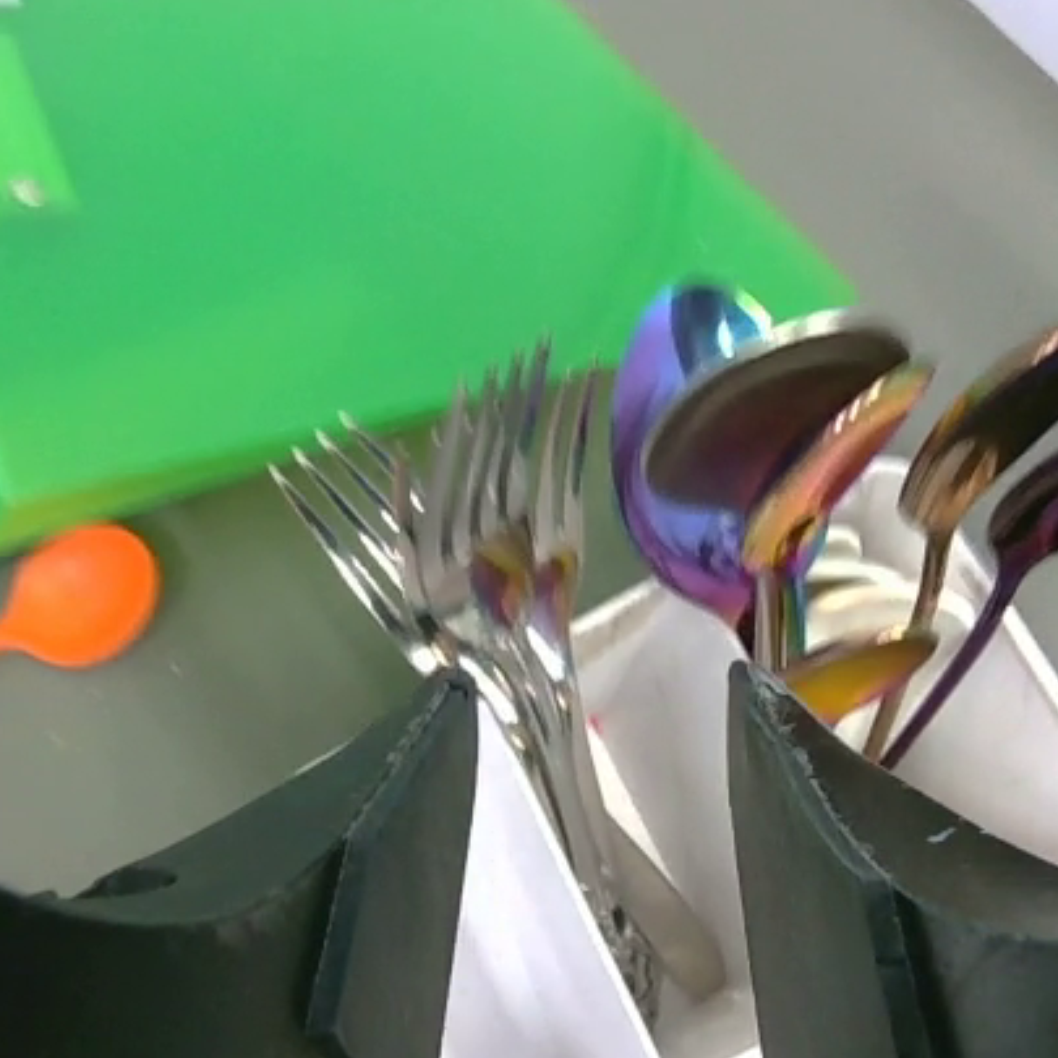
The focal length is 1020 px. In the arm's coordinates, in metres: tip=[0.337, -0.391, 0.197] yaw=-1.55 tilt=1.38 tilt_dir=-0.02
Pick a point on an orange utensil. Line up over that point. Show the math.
Orange utensil: pixel (87, 589)
Where the gripper would land: (483, 905)
Offset right in the picture: about -0.123 m
Offset up in the picture: about 0.081 m
Picture right, in the arm's axes = (cos(yaw), sin(yaw)) = (cos(-1.55), sin(-1.55)) = (0.021, -1.000)
Picture up, in the arm's axes = (-sin(yaw), cos(yaw)) = (1.000, 0.021)
Move = offset right * picture right + offset up * picture up = -0.123 * (0.021, -1.000) + 0.081 * (1.000, 0.021) = (0.078, 0.125) m
Target = tip + move = (0.337, -0.391) + (0.078, 0.125) = (0.415, -0.266) m
Length of the move = sqrt(0.078^2 + 0.125^2) = 0.147 m
Already lined up (within 0.02 m)? 0.147 >= 0.02, so no
